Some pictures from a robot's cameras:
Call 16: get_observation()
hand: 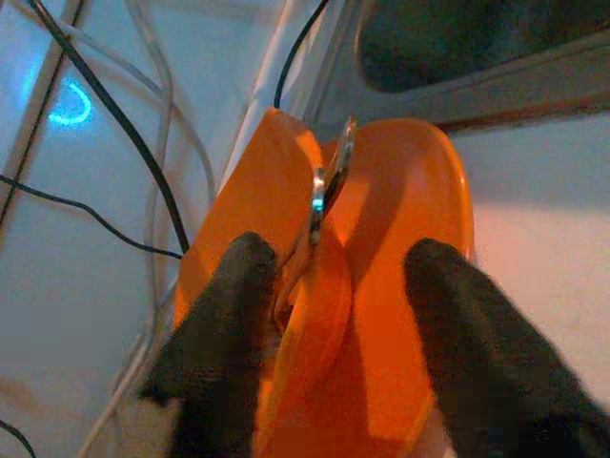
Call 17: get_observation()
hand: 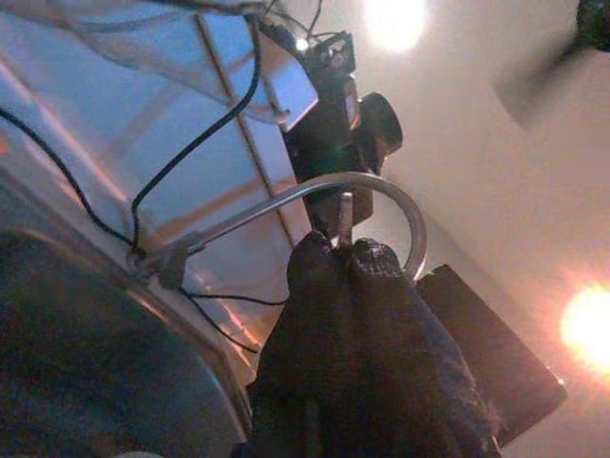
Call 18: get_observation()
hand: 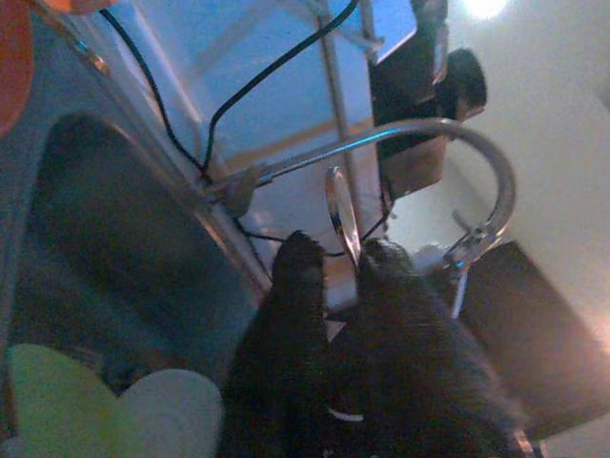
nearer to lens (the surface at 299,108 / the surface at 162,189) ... surface at 162,189
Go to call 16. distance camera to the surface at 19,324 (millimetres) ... 318
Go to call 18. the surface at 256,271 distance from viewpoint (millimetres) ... 588
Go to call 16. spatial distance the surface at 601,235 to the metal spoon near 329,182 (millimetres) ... 86
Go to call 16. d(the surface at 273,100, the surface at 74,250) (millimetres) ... 226
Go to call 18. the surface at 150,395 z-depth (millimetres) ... 465
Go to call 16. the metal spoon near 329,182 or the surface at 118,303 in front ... metal spoon near 329,182
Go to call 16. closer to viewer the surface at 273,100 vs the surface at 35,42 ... surface at 35,42
